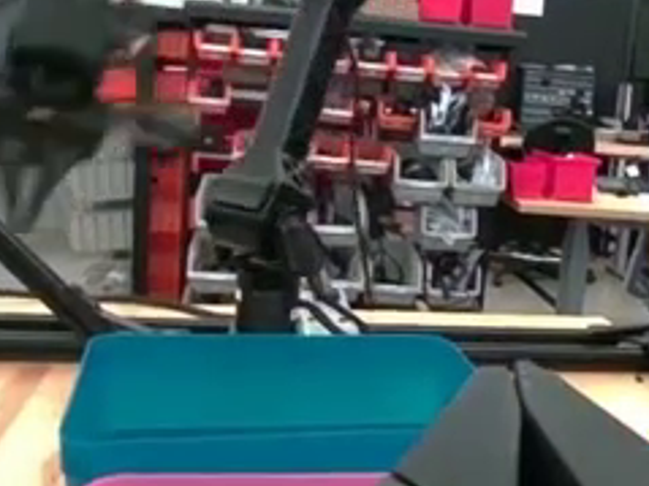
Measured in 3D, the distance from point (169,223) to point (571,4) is 2.58 meters.
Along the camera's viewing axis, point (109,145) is 0.57 meters out.
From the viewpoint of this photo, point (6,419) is 0.64 meters away.
